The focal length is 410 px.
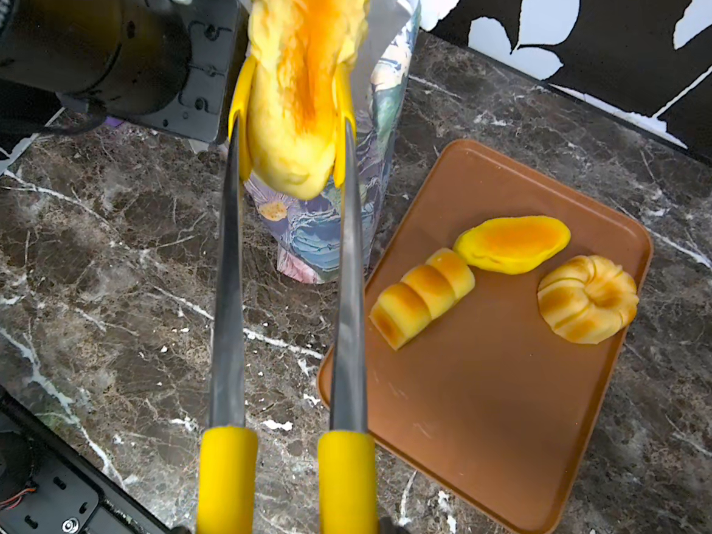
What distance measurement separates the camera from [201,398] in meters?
0.410

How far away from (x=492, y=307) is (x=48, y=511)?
0.512 meters

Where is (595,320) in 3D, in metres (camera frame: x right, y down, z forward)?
(0.240, 0.055, 0.472)

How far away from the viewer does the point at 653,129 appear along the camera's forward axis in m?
0.673

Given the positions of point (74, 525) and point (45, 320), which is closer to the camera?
point (74, 525)

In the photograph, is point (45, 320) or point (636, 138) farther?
point (636, 138)

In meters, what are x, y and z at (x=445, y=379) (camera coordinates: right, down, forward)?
(0.093, 0.117, 0.462)

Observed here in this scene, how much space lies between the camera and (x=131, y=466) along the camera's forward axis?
0.371m

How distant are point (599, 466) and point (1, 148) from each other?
80.2 cm

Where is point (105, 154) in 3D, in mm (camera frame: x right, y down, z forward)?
(-328, -137, 499)

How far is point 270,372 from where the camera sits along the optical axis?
434 mm

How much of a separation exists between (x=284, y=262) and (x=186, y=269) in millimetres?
119

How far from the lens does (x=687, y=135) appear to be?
654mm

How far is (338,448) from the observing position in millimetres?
79

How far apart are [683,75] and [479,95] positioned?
228 mm

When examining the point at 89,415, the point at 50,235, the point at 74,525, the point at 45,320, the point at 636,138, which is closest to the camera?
the point at 74,525

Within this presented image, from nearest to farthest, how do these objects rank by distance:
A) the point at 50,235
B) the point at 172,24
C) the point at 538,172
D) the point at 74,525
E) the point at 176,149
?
the point at 172,24, the point at 74,525, the point at 50,235, the point at 176,149, the point at 538,172

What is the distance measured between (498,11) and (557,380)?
470 mm

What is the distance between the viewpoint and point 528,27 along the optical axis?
0.642 meters

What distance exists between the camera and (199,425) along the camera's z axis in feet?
1.308

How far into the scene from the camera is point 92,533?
1.133ft

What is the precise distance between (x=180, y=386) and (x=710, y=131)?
2.394 feet

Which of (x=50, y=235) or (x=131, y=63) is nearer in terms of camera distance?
(x=131, y=63)
